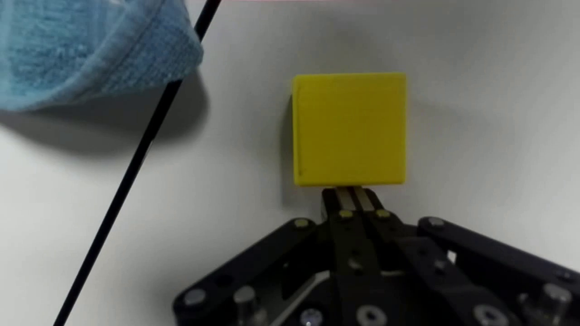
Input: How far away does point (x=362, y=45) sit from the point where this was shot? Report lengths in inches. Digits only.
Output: 7.1
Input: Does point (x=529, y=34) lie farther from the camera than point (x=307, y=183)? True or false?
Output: true
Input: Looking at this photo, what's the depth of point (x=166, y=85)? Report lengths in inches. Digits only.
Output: 7.4
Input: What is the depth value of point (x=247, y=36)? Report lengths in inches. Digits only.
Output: 7.2
